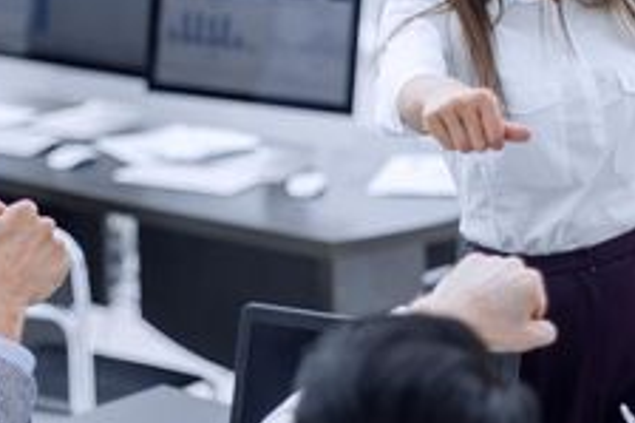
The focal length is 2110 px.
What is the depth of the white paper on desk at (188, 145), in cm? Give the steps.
Opposite edges: (97, 144), (259, 141)
True size ≈ 36.9 cm
Size in the image = √((259 - 97)² + (144 - 141)²) = 162 px
Distance = focal length × true size / size in the image = 2110 × 36.9 / 162 = 480.6 cm
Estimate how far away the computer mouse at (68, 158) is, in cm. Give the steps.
Opposite edges: (45, 165), (96, 148)
True size ≈ 11.9 cm
Size in the image = √((96 - 45)² + (165 - 148)²) = 54 px
Distance = focal length × true size / size in the image = 2110 × 11.9 / 54 = 465.0 cm
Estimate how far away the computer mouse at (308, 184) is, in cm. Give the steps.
Opposite edges: (284, 187), (328, 182)
True size ≈ 9.2 cm
Size in the image = √((328 - 284)² + (187 - 182)²) = 44 px
Distance = focal length × true size / size in the image = 2110 × 9.2 / 44 = 441.2 cm
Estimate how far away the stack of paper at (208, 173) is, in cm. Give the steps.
Opposite edges: (117, 183), (297, 160)
True size ≈ 39.1 cm
Size in the image = √((297 - 117)² + (183 - 160)²) = 181 px
Distance = focal length × true size / size in the image = 2110 × 39.1 / 181 = 455.8 cm
